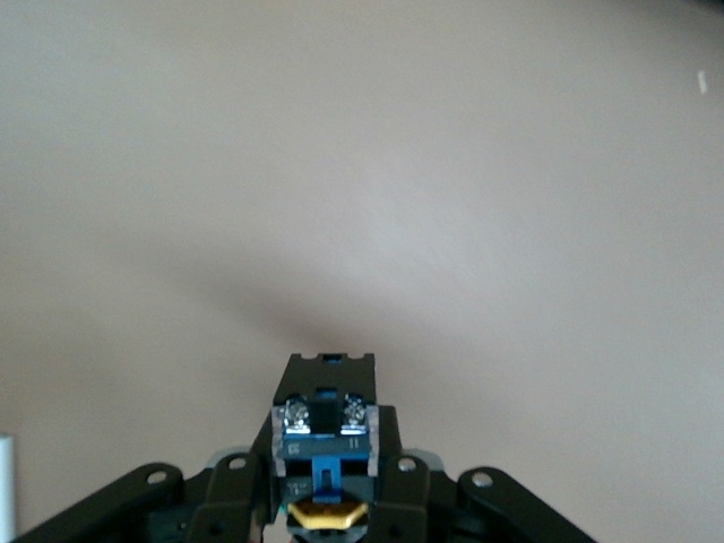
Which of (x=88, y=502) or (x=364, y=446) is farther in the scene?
(x=364, y=446)

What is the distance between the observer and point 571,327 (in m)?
0.368

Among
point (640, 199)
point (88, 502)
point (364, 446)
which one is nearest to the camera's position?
point (88, 502)

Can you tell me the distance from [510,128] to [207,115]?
0.257 m

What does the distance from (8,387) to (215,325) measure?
0.193 m

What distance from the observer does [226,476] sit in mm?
112

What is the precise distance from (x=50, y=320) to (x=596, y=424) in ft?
1.578

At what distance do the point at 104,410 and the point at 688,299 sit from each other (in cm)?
51.1

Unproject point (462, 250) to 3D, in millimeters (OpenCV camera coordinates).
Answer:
(82, -19, 369)

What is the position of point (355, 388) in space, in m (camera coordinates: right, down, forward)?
(-0.003, 0.036, 0.138)

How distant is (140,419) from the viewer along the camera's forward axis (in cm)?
38.0

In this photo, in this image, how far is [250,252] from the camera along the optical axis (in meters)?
0.374

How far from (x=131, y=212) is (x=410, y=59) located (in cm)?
27.1

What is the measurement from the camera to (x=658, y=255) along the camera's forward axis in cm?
36.5

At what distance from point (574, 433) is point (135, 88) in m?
0.477

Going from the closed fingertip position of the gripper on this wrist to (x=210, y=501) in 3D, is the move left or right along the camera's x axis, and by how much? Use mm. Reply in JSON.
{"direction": "left", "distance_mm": 25}

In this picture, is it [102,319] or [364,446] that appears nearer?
[364,446]

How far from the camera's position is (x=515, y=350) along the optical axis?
1.214ft

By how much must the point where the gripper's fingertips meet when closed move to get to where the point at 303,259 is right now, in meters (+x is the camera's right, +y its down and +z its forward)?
(-0.041, -0.071, 0.209)

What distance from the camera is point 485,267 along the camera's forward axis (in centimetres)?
36.9

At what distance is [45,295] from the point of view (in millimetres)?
379

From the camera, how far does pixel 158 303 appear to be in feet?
1.236

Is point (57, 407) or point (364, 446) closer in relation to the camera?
point (364, 446)

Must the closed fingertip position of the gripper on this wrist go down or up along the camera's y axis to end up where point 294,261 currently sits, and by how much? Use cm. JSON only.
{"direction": "up", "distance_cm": 6.9}

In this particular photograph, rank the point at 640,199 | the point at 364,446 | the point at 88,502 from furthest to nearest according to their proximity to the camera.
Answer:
the point at 640,199, the point at 364,446, the point at 88,502

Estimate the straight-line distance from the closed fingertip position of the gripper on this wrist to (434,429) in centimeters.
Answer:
23.3

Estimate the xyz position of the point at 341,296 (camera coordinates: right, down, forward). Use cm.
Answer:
(-2.0, 2.0, 37.3)
